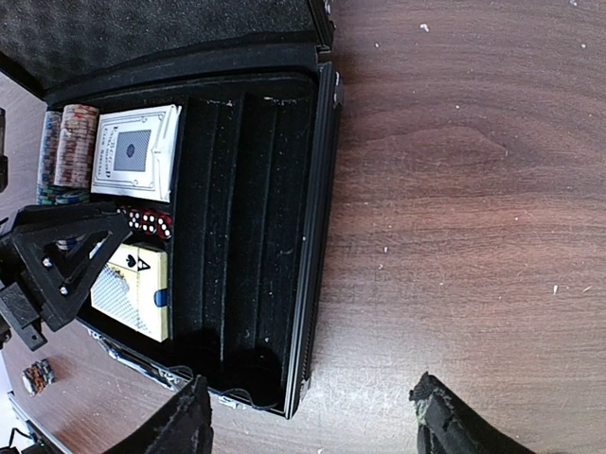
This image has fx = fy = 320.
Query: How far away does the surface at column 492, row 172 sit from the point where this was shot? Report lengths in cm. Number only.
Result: 15.5
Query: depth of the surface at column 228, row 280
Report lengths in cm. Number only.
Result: 18.9
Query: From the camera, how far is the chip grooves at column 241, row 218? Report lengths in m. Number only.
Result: 0.188
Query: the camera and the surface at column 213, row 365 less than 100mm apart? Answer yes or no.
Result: No
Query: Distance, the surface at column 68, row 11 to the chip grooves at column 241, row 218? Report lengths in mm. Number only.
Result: 182
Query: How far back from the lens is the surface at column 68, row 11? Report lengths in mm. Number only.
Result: 133
